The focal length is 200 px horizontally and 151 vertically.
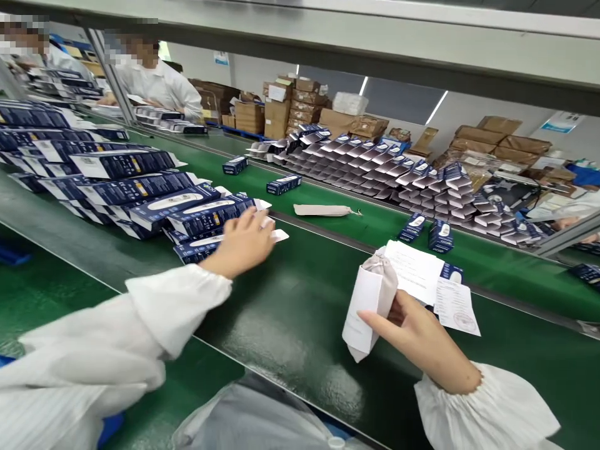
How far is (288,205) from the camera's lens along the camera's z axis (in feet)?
2.160

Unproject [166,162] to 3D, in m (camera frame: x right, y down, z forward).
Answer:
(-0.311, -0.195, 0.504)

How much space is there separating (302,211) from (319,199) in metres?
0.159

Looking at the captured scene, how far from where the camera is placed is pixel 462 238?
2.131 feet

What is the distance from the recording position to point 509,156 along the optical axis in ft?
8.484

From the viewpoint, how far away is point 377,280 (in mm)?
224

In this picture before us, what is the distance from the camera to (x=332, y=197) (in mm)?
754

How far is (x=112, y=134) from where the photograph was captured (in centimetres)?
96.6

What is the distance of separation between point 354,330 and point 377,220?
48.7cm

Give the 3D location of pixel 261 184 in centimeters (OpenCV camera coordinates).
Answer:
(-14.2, -20.7, 78.3)

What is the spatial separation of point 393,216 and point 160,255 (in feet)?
2.199

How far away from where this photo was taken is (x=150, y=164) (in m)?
0.460

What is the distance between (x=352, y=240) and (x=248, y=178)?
1.811 feet

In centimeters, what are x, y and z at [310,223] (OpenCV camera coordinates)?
(3.2, -0.6, 57.3)

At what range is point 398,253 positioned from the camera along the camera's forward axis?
36.6 centimetres

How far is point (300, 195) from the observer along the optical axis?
2.475 ft
